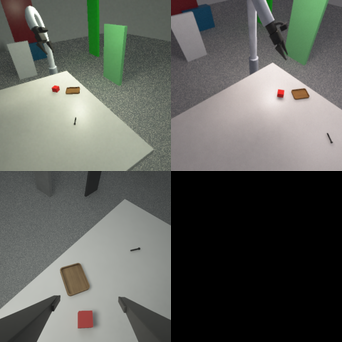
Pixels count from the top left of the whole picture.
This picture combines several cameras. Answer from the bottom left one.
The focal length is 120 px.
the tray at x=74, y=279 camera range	0.470 m
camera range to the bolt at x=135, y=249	0.587 m
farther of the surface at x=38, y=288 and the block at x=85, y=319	the surface at x=38, y=288
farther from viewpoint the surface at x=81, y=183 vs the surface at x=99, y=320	the surface at x=81, y=183
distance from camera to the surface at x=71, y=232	1.433 m
